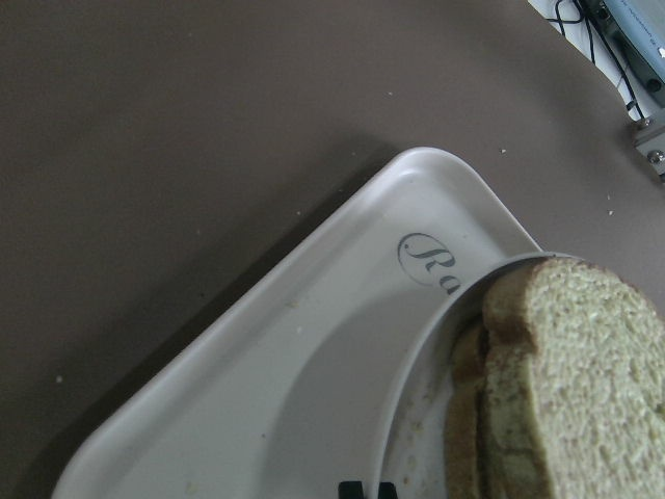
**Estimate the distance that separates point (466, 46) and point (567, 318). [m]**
0.187 meters

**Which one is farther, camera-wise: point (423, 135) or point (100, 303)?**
point (423, 135)

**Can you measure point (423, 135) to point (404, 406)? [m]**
0.138 meters

